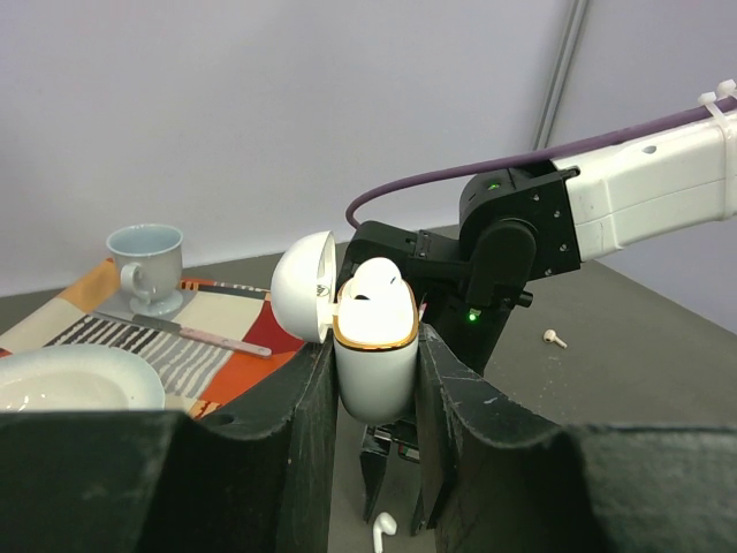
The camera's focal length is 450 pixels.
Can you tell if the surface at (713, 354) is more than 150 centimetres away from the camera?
Nope
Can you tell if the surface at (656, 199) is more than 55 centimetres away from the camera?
Nope
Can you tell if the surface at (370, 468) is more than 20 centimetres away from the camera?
Yep
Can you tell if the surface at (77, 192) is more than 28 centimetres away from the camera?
Yep
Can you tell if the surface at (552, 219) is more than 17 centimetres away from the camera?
Yep
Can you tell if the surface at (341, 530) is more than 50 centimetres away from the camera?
Nope
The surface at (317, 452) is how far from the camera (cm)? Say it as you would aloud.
Nine centimetres
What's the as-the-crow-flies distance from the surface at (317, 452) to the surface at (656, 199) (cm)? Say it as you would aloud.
Twenty-four centimetres
